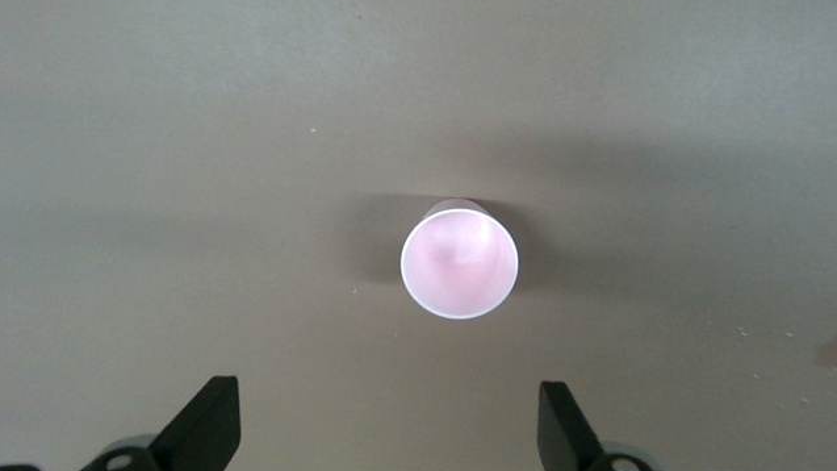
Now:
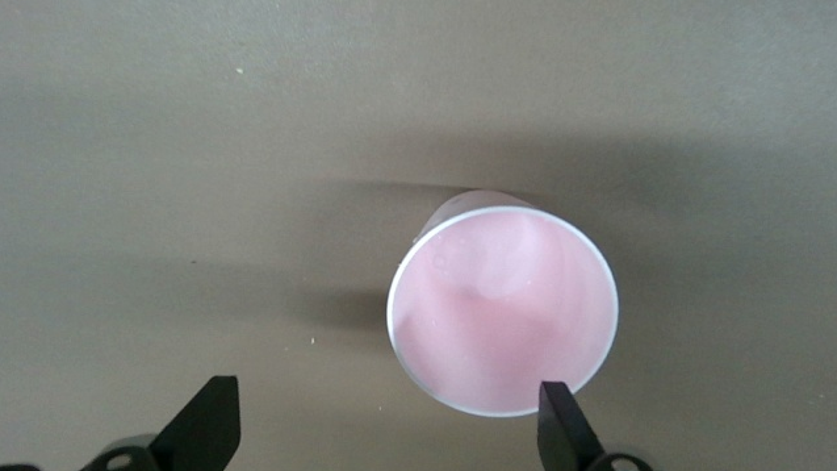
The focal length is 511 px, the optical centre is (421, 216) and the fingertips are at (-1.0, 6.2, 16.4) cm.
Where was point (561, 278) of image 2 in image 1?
[498, 255]
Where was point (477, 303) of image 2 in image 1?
[453, 265]
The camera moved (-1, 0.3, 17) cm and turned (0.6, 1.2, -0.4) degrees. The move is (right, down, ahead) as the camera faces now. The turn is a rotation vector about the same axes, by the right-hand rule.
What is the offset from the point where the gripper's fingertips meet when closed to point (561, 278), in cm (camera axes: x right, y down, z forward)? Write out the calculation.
Match in image 1: (498, 255)
Lens distortion: small
With the camera's turn undone = (498, 255) rotated by (-0.6, -1.2, 0.4) degrees = (487, 261)
Shift in x = 487 - 561 = -74 px
Pixels from centre = 487 - 421 = 66 px
Depth = (focal length × move right - pixels from centre × move ahead) / shift = (511 × (-1) - 66 × 17) / (-74) = (-511 - 1122) / (-74) = -1633 / (-74) = 22.1 cm
Right of the camera = (x - centre x) × depth / focal length = (561 - 421) × 22.1 / 511 = 6.1 cm
Down from the camera = (y - centre y) × depth / focal length = (278 - 216) × 22.1 / 511 = 2.7 cm
From the fingertips = (right, down, depth) - fingertips = (6.1, 2.7, 22.1) - (-1.0, 6.2, 16.4) = (7.1, -3.5, 5.7) cm
Between the fingers? no
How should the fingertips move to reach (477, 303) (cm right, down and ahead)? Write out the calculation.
Match in image 1: (453, 265)
Lens distortion: small
With the camera's turn undone = (453, 265) rotated by (-0.6, -1.2, 0.4) degrees = (442, 271)
Shift in x = 442 - 477 = -35 px
Pixels from centre = 442 - 421 = 21 px
Depth = (focal length × move right - pixels from centre × move ahead) / shift = (511 × (-1) - 21 × 17) / (-35) = (-511 - 357) / (-35) = -868 / (-35) = 24.8 cm
Right of the camera = (x - centre x) × depth / focal length = (477 - 421) × 24.8 / 511 = 2.7 cm
Down from the camera = (y - centre y) × depth / focal length = (303 - 216) × 24.8 / 511 = 4.2 cm
From the fingertips = (right, down, depth) - fingertips = (2.7, 4.2, 24.8) - (-1.0, 6.2, 16.4) = (3.7, -2.0, 8.4) cm
Between the fingers? no
